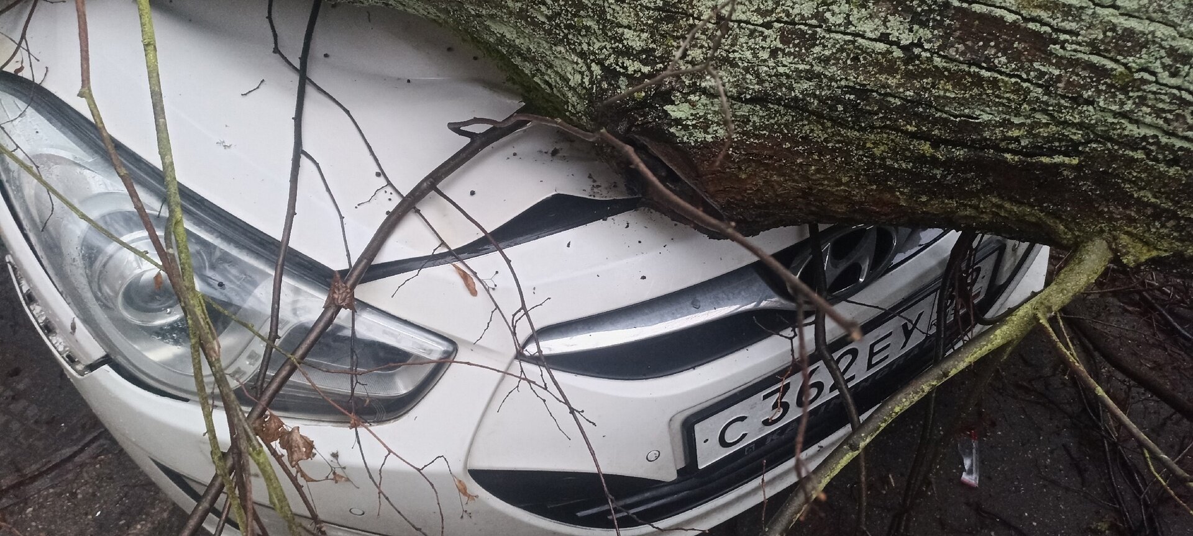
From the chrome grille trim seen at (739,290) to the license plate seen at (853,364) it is 0.219 m.
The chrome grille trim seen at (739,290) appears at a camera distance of 0.907 m.
